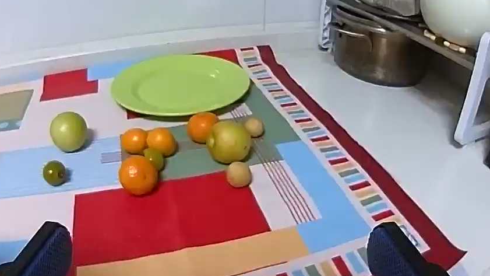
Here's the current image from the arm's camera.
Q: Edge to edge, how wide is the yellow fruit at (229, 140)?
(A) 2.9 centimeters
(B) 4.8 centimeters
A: B
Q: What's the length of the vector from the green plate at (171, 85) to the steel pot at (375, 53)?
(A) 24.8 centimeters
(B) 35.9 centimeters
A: B
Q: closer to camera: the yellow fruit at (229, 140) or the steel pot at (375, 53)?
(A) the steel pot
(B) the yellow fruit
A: B
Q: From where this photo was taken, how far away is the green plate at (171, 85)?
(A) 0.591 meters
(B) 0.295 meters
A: A
